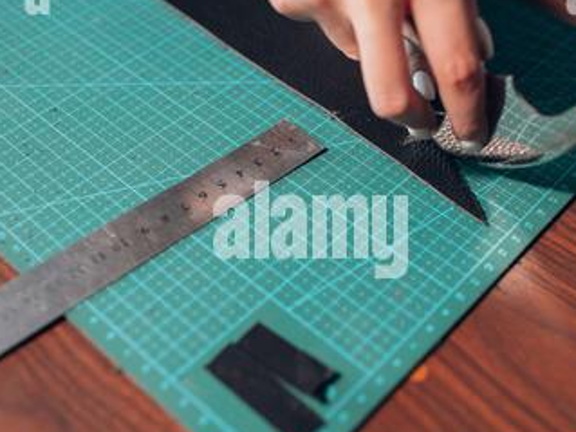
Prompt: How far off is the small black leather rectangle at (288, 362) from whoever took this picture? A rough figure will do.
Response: 21 inches

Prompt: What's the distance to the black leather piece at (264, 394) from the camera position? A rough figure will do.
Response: 20 inches

